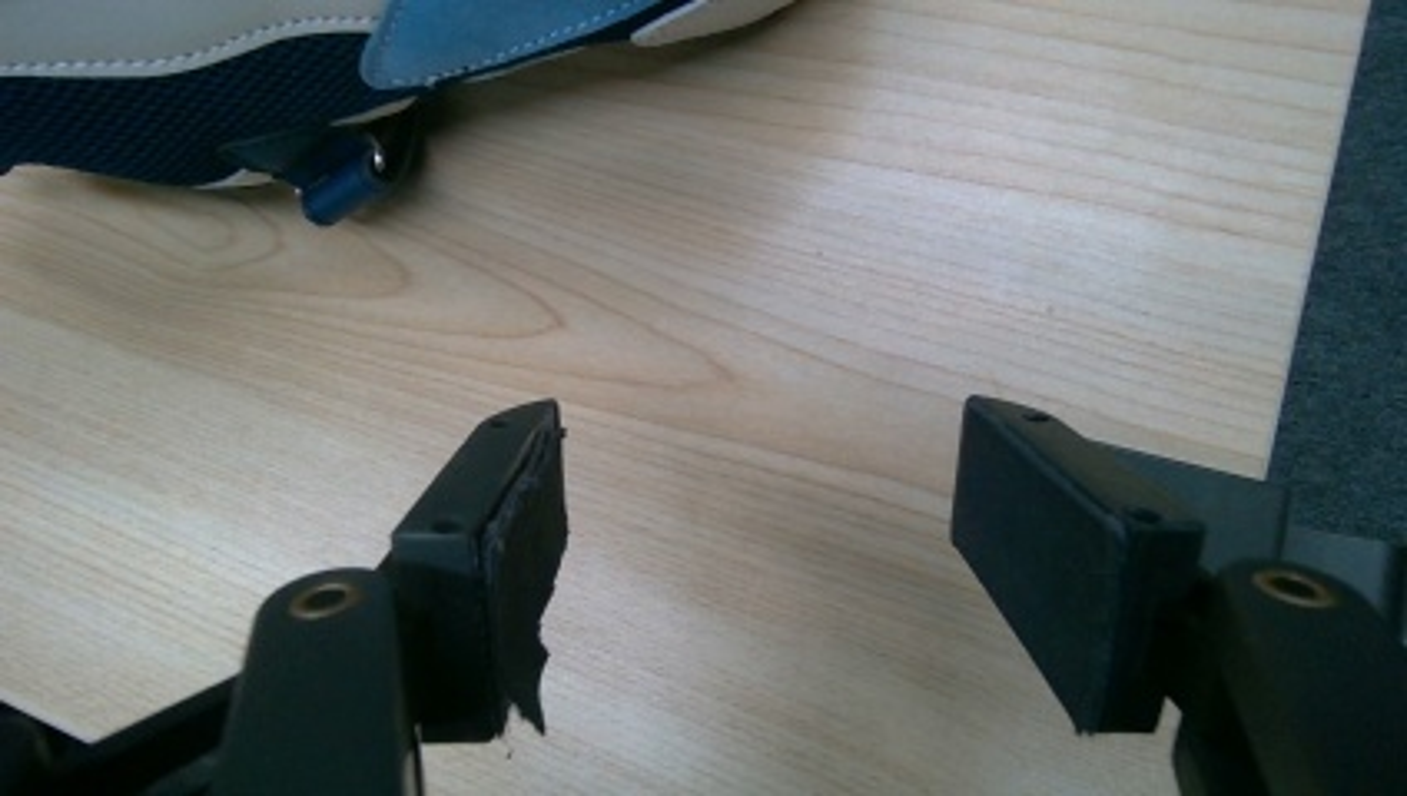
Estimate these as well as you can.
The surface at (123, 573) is zero centimetres above the table.
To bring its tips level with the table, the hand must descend three centimetres.
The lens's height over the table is fifteen centimetres.
